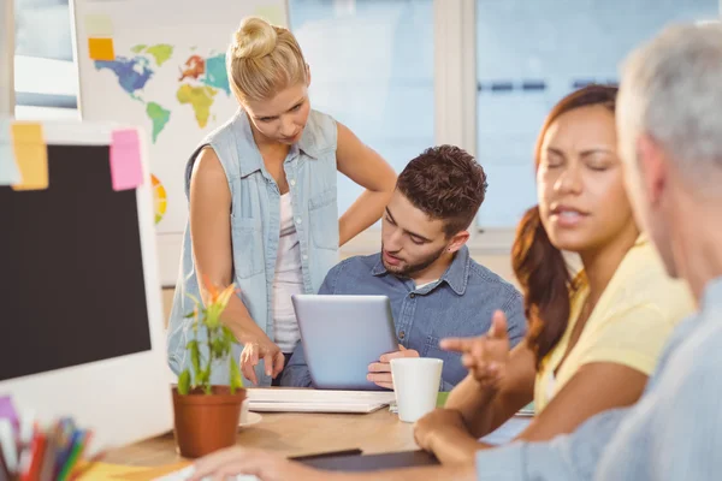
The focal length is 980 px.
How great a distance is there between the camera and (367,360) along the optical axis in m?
2.00

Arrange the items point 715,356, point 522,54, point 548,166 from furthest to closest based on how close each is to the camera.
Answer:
point 522,54, point 548,166, point 715,356

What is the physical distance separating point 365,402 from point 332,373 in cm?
22

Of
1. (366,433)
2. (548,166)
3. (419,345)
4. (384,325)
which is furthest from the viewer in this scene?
(419,345)

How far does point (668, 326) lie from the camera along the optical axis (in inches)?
46.4

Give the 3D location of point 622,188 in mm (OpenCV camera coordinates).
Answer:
(340, -68, 1268)

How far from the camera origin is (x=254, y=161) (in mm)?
2525

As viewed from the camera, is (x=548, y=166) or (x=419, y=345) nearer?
(x=548, y=166)

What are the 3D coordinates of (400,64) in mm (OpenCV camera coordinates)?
(156, -703, 3889)

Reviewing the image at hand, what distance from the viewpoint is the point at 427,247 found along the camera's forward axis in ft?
7.66

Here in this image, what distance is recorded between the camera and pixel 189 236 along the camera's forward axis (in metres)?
2.64

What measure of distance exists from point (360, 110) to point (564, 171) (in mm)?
2692

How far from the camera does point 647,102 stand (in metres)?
0.76

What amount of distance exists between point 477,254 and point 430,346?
158 cm

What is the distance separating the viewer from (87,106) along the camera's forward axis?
152 inches

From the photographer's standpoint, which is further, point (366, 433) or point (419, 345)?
point (419, 345)

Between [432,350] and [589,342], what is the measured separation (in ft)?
3.46

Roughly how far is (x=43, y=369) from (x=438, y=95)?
2815 millimetres

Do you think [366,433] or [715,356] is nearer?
[715,356]

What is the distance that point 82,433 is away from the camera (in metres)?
0.95

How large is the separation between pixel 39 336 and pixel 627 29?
120 inches

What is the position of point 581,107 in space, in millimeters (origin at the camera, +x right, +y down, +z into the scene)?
(297, -179, 1312)

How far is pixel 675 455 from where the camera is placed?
0.67 metres
